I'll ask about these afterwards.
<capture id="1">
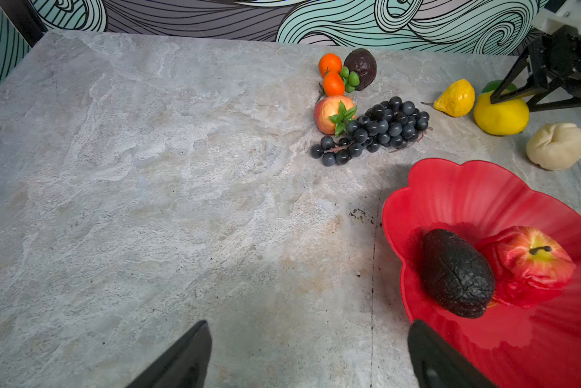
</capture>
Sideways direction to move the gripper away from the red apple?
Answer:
Left
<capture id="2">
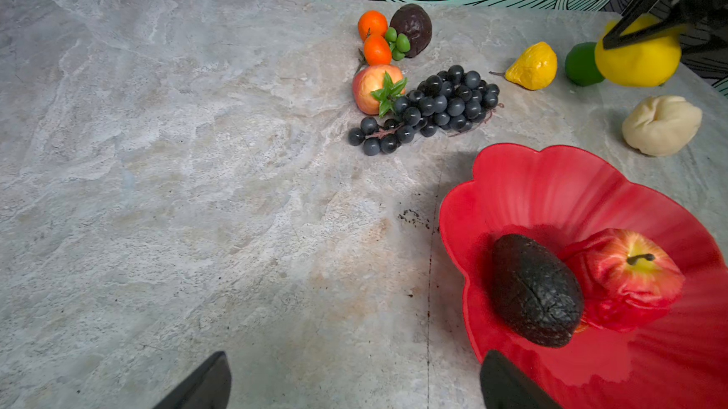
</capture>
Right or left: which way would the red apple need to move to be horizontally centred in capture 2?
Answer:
Left
